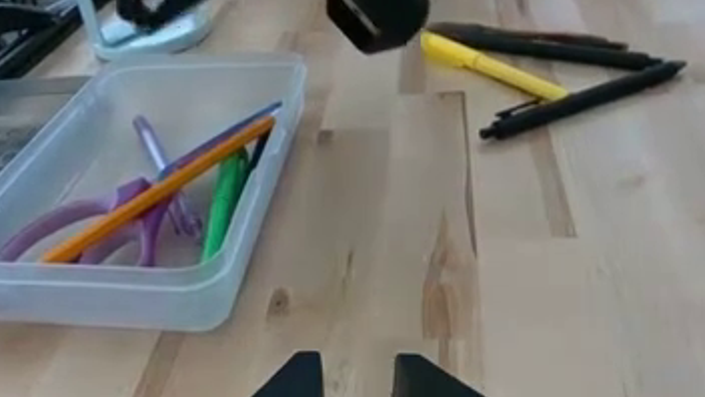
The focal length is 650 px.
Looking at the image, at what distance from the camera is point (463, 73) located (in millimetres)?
445

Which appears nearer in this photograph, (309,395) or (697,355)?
(309,395)

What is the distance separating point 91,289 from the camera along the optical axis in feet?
0.81

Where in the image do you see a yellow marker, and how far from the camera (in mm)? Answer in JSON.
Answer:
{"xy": [489, 71], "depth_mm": 435}

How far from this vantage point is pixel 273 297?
279 millimetres

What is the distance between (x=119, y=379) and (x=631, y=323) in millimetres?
200

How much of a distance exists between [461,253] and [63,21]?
1.537 ft

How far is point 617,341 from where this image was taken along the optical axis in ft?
0.80

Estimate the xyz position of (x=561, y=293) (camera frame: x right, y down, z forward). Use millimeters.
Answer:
(84, 39, 268)

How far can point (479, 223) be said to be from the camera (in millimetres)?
311

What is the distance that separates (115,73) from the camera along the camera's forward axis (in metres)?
0.41

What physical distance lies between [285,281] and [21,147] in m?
0.24

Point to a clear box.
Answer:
(177, 293)

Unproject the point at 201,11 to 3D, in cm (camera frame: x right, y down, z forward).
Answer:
(-13.4, -16.3, 57.9)

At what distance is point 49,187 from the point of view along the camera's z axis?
336 mm

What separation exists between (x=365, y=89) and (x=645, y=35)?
0.633ft

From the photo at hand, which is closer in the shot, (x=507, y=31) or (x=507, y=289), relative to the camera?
(x=507, y=289)

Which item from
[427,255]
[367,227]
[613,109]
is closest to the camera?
[427,255]

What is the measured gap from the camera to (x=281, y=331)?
0.26 metres
